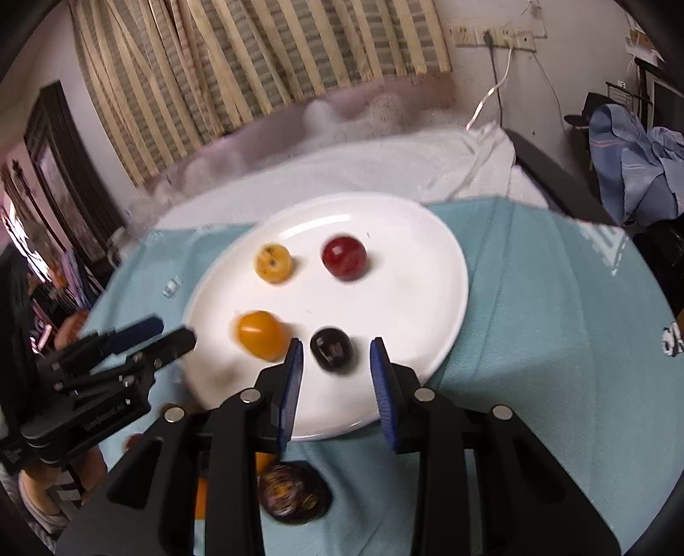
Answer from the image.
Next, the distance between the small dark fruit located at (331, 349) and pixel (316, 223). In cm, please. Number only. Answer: 17.3
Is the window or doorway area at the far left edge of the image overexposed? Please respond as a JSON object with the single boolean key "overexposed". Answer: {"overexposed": true}
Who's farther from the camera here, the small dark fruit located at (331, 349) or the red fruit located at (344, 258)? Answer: red fruit
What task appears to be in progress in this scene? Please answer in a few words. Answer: Moving fruit-like objects onto or off a plate.
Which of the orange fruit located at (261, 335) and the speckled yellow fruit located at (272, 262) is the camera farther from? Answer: speckled yellow fruit
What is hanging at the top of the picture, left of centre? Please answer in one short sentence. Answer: It is a patterned curtain with beige stripes.
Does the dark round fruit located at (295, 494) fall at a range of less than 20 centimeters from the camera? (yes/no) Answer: Yes.
